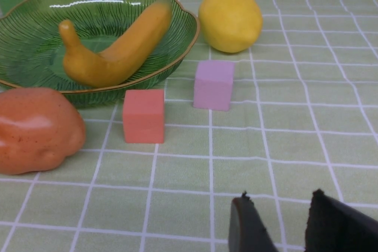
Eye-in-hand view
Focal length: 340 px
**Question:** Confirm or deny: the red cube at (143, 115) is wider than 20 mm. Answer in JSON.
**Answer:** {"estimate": true}

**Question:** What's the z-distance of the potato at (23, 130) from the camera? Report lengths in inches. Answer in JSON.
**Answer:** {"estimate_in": 10.0}

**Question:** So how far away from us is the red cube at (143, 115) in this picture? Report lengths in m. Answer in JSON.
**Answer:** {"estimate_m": 0.279}

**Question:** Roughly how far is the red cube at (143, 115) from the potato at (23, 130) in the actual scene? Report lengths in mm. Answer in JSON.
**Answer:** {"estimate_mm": 94}

